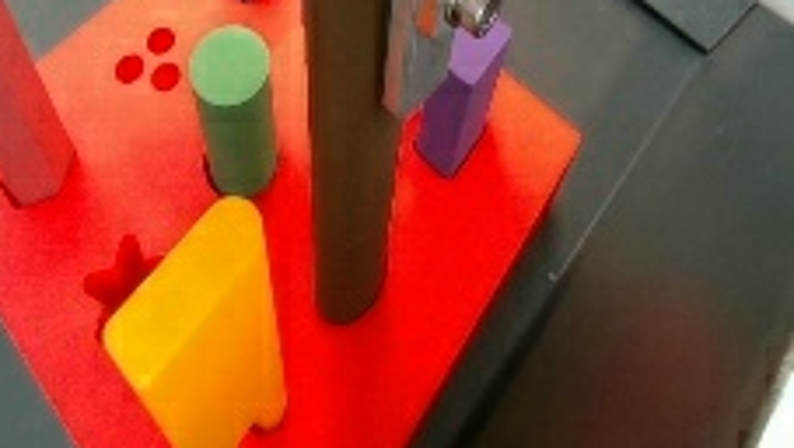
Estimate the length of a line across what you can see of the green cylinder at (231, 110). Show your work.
True span ≈ 2.8 cm
Endpoints: (200, 113), (269, 107)
Apparent span = √((269 − 200)² + (113 − 107)²) = 69 px
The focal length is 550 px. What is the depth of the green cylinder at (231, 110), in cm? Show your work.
Distance = focal length × true span ÷ apparent span = 550 × 2.8 ÷ 69 = 22.3 cm
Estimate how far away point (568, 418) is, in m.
0.18
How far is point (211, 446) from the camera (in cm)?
16.1
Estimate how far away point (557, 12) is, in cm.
37.7
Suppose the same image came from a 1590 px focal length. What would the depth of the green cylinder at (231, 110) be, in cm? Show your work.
Distance = focal length × true span ÷ apparent span = 1590 × 2.8 ÷ 69 = 64.5 cm
